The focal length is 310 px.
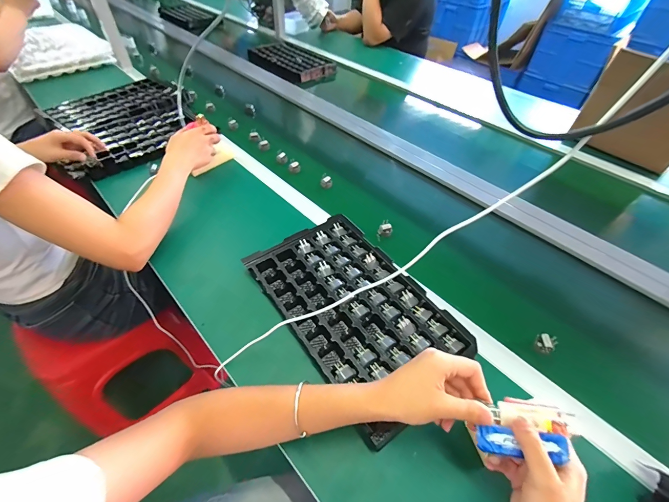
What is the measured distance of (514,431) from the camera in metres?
0.302

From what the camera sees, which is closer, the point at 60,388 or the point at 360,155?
the point at 60,388

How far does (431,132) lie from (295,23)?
0.971m

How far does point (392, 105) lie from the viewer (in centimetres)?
189.0

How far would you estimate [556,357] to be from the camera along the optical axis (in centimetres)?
89.0

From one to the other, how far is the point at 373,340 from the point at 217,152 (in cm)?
59.6

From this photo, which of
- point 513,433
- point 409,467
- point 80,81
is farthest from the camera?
point 80,81

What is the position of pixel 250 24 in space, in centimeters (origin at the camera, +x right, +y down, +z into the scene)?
(-52.3, -141.6, 192.1)

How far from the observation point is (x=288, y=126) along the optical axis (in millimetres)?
1781

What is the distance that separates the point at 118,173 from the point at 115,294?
0.923ft

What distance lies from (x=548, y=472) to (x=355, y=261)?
1.196ft

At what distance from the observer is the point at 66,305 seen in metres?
0.612

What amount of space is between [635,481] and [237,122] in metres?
1.088

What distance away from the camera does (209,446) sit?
14.16 inches

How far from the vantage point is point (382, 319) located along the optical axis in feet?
1.569

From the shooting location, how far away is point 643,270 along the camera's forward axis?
0.707 meters

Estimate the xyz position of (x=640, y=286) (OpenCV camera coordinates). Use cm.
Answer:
(70.4, 8.2, 70.9)

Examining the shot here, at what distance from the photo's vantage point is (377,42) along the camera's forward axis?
145.4 centimetres

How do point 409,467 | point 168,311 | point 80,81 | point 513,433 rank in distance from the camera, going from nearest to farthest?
point 513,433
point 409,467
point 168,311
point 80,81

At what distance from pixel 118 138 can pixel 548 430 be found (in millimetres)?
1028

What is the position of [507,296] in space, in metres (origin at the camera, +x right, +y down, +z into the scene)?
(0.583, 0.155, 1.037)

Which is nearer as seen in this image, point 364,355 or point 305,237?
point 364,355
